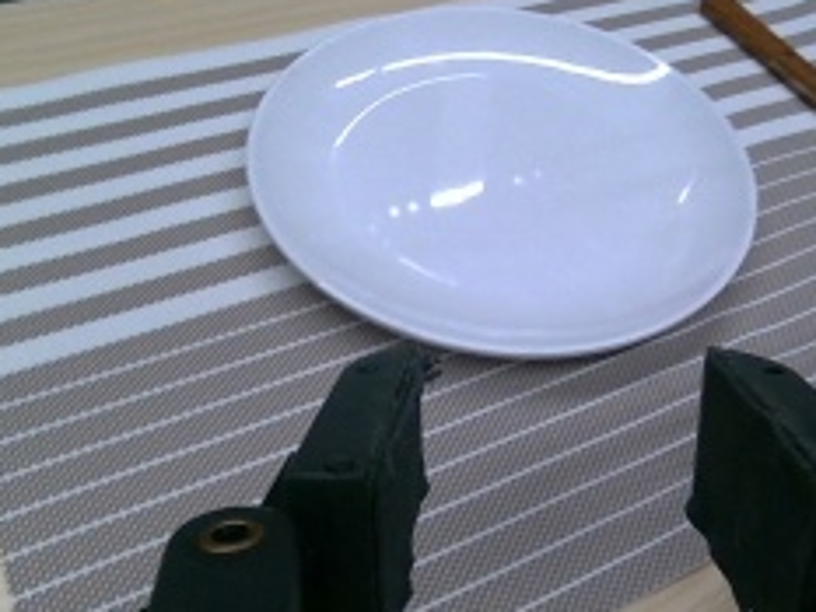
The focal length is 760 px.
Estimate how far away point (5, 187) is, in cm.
29.0
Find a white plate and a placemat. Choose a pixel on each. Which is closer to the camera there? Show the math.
White plate: at (502, 173), depth ≈ 31.6 cm
Placemat: at (152, 347), depth ≈ 25.6 cm
Comparison: 25.6 < 31.6
Closer to the camera: placemat
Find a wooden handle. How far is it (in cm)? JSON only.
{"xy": [730, 15], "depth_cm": 39.8}
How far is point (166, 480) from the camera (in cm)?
23.1
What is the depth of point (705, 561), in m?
0.234
